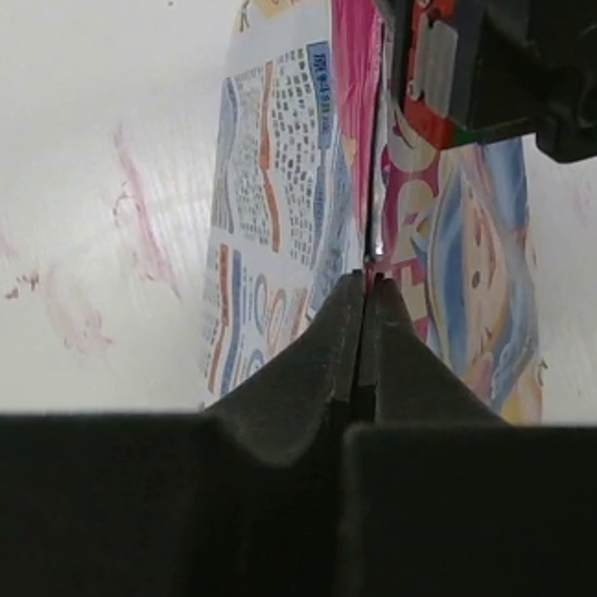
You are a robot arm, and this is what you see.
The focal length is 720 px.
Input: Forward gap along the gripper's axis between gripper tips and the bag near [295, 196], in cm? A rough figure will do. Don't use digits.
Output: Eight centimetres.
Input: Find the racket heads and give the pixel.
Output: No racket heads in this image.
